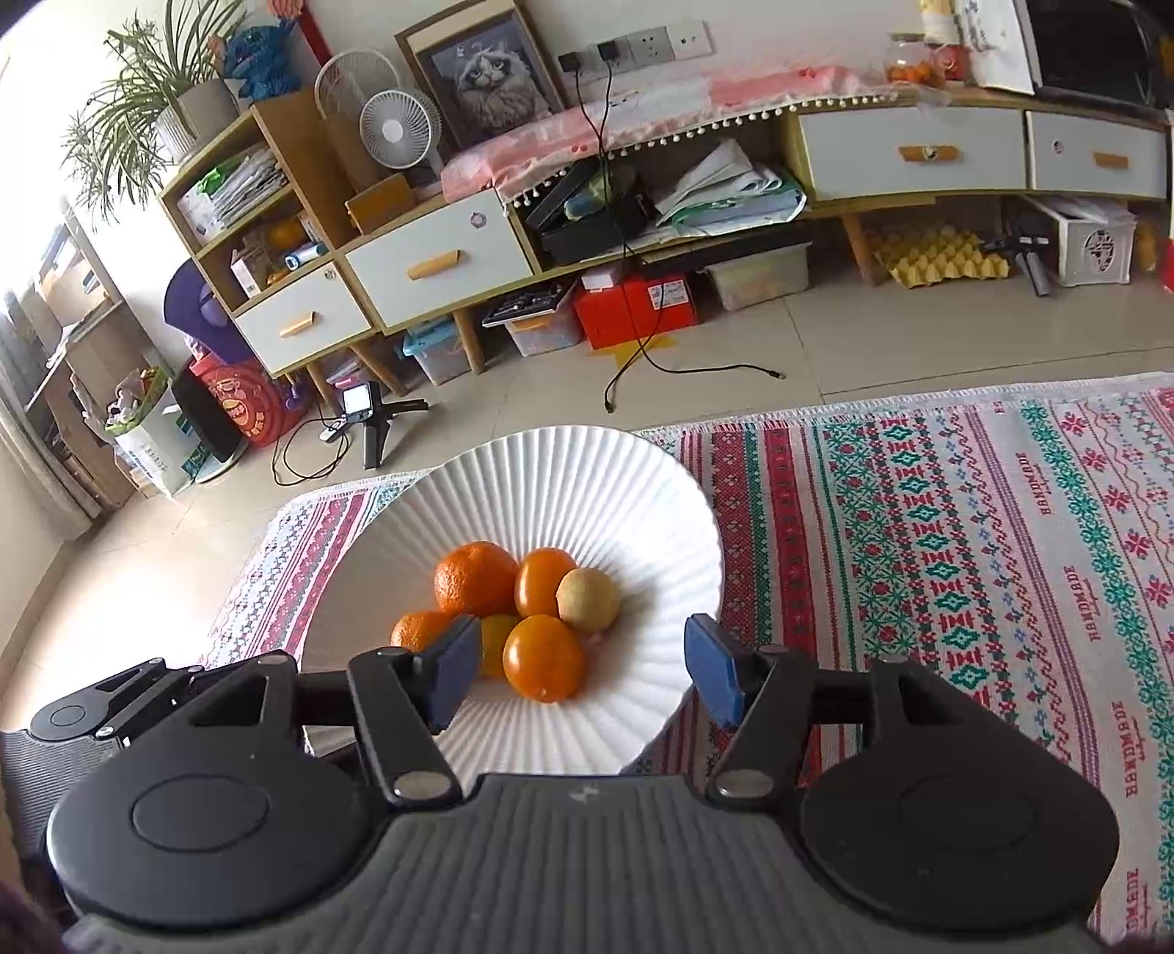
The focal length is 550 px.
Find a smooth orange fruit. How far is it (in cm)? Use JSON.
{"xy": [544, 660], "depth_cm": 15.4}
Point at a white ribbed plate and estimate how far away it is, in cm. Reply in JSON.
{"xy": [601, 494], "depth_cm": 20.2}
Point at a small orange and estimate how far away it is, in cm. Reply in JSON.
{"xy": [540, 574], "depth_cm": 17.9}
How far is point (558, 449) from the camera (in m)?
0.22
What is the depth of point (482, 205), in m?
0.67
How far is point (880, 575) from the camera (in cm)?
15.9
